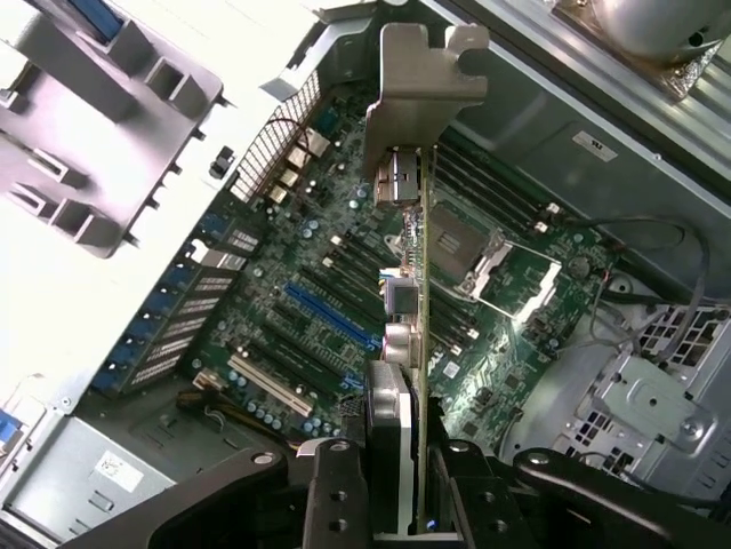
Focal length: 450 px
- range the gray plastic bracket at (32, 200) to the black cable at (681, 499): 59.9cm
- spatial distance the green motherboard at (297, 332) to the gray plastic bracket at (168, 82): 25.4cm
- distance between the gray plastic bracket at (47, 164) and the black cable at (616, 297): 54.5cm
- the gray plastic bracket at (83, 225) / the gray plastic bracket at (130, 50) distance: 16.7cm
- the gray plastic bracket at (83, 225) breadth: 3.0cm
